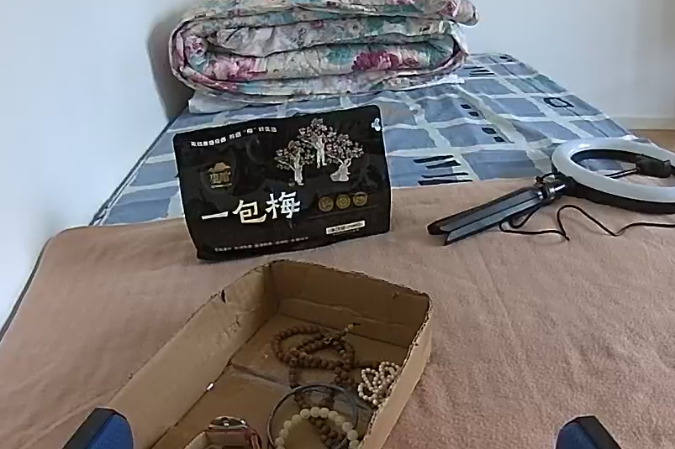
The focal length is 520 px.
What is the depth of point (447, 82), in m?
1.244
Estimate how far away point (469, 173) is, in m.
0.775
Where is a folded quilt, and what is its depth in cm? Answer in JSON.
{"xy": [317, 27], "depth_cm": 113.0}
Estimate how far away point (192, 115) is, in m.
1.234
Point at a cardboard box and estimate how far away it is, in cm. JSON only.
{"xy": [388, 413], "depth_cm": 34.2}
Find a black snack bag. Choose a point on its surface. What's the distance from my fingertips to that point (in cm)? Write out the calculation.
Where the fingertips would meet: at (338, 405), depth: about 13.1 cm
Black snack bag: at (287, 195), depth: about 57.7 cm
Forward = object depth - fingertip depth = 57.7 - 13.1 = 44.6 cm
Right of the fingertips: about -5.7 cm
Down from the fingertips: about -11.9 cm
Total distance = sqrt(forward^2 + right^2 + down^2) = sqrt(44.6^2 + (-5.7)^2 + (-11.9)^2) = 46.5 cm
